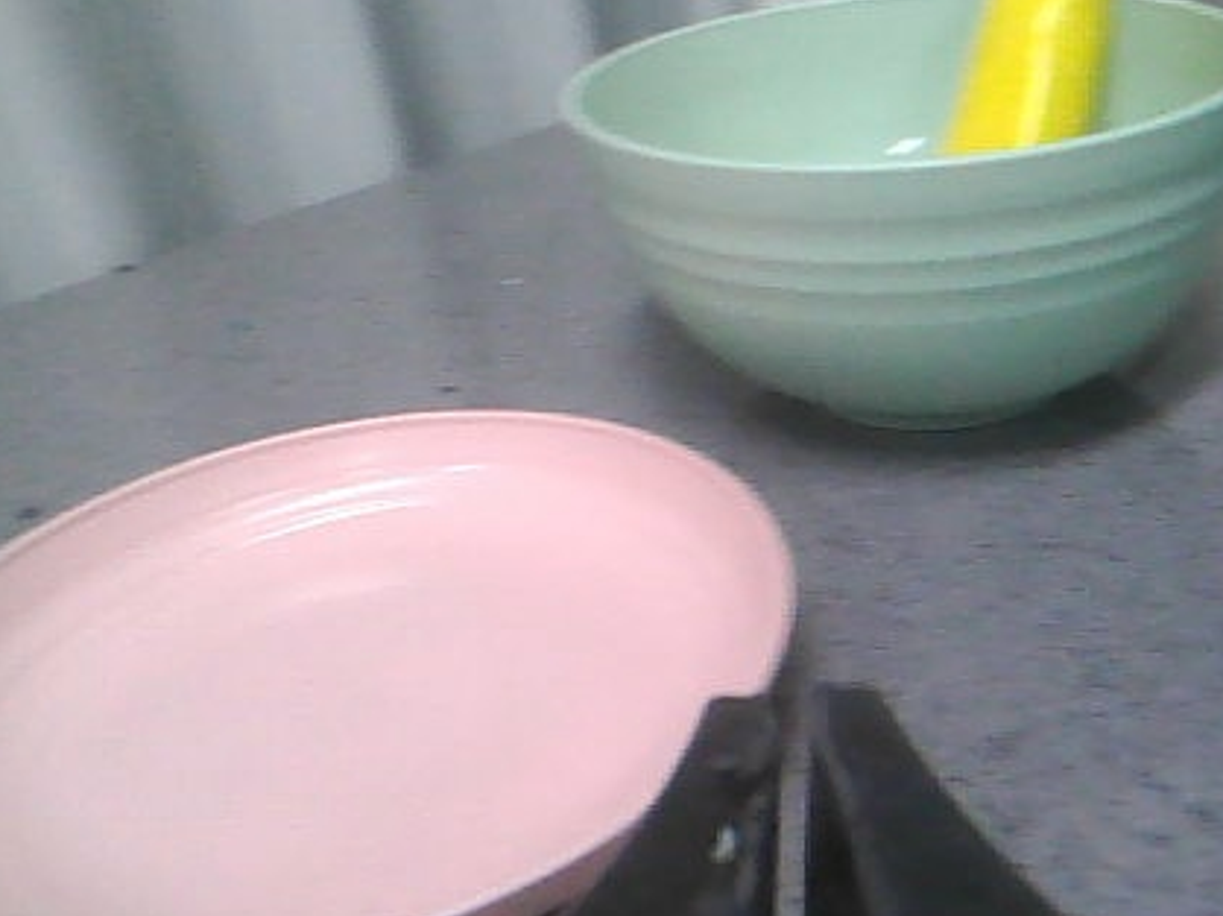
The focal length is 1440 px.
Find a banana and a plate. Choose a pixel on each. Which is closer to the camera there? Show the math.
Banana: at (1037, 57), depth: about 44.3 cm
Plate: at (323, 703), depth: about 32.1 cm
Compare the depths: 32.1 < 44.3
Closer to the camera: plate
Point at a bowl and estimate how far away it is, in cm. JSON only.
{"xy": [882, 279], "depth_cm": 34.4}
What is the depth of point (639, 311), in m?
0.519
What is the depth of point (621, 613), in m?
0.338
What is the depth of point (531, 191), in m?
0.655
